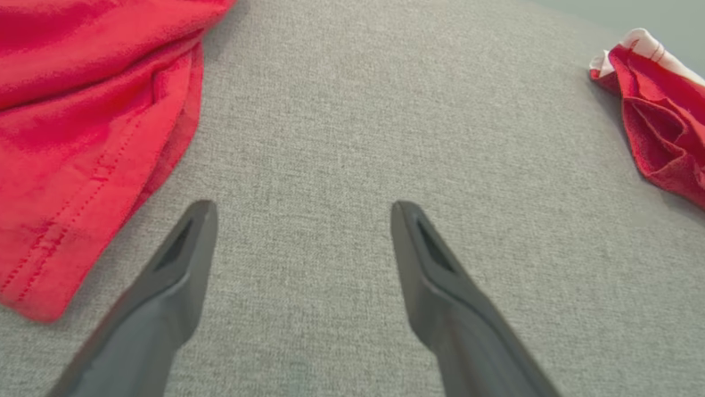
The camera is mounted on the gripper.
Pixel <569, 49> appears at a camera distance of 368 mm.
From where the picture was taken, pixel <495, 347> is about 70 mm away.
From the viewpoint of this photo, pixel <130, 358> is 62 mm away.
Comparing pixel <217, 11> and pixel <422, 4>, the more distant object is pixel <422, 4>.
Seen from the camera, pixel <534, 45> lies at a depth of 344 mm.
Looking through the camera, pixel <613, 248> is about 233 mm away.
